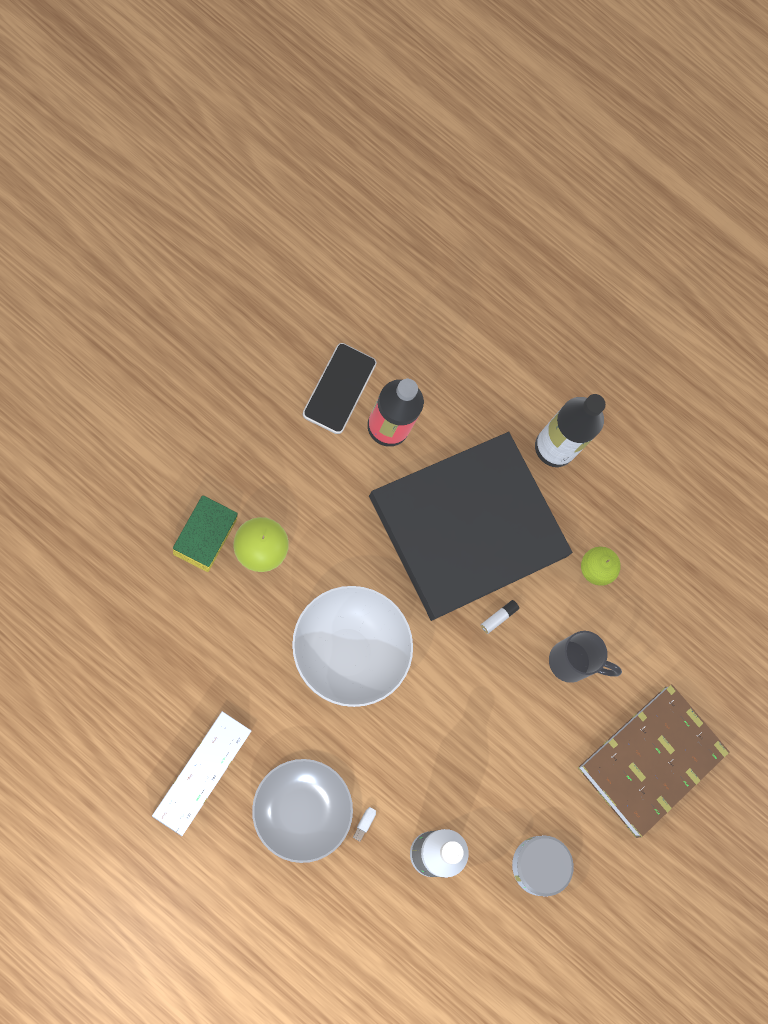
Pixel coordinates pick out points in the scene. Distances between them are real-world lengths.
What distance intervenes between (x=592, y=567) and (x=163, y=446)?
68.9 cm

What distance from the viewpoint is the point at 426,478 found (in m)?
1.948

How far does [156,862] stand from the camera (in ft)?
5.756

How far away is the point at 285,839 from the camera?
178.6 centimetres

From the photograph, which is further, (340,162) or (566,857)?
(340,162)

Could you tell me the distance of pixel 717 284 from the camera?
2171mm

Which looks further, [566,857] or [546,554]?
[546,554]

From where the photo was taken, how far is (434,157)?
2144mm

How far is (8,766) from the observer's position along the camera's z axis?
175.6 centimetres

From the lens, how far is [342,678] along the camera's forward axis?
1865 mm

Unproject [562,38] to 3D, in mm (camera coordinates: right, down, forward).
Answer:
(323, -857, 2258)

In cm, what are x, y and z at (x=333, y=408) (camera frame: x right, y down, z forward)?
(-8.0, -16.4, 197.8)

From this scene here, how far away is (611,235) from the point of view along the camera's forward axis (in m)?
2.162

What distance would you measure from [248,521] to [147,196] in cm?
58.7

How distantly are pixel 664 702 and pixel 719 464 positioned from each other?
0.423 meters

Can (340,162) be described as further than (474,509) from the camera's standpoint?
Yes

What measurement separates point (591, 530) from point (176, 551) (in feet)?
2.166
